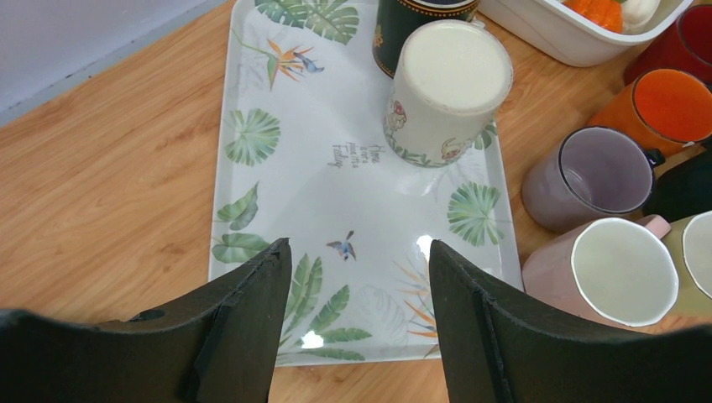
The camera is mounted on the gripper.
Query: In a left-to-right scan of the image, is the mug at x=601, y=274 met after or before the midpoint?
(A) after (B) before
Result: A
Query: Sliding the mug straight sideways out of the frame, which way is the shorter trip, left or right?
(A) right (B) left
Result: A
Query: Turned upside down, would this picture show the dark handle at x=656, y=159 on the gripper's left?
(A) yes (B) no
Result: A
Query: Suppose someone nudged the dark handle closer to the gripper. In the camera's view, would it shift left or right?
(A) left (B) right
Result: A
